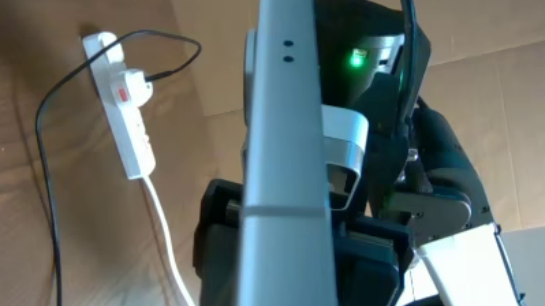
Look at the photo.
Identify whichever of pixel (324, 36) and pixel (97, 256) lies farther from the camera.
(A) pixel (324, 36)
(B) pixel (97, 256)
B
Depth estimate for pixel (70, 73), please.
(A) 24.7 centimeters
(B) 53.9 centimeters
(C) 11.3 centimeters
(D) 118.0 centimeters
B
how far away is pixel (451, 51) from the camera in this shot
(A) 138.5 centimeters
(B) 91.7 centimeters
B
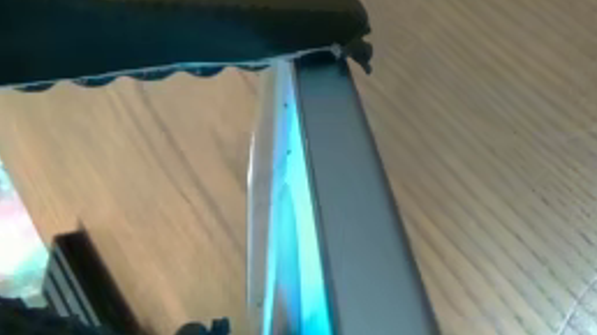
Identify whichever of pixel (3, 206) and pixel (63, 146) lies farther from the camera.
(A) pixel (3, 206)
(B) pixel (63, 146)
A
Depth estimate for pixel (42, 197), please.
(A) 89.9 centimeters
(B) 59.2 centimeters
(C) 39.0 centimeters
(D) 25.7 centimeters
B
how far away is pixel (322, 93) from the camera in this shot
(A) 8.8 centimeters
(B) 1.8 centimeters
(C) 3.1 centimeters
(D) 5.2 centimeters
A
